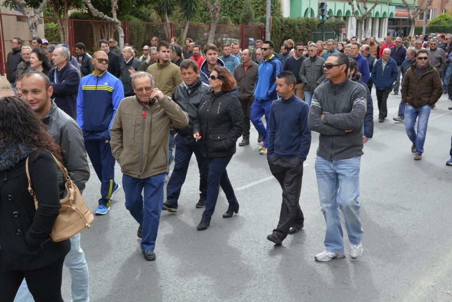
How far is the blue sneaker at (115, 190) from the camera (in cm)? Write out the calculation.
Edges: (116, 181), (110, 199)
Real span across the view: about 25.2 cm
Span in the image = sqrt((116 - 110)^2 + (199 - 181)^2) = 19 px
Focal length: about 500 px
Depth = focal length * real span / span in the image = 500 * 25.2 / 19 = 663.2 cm
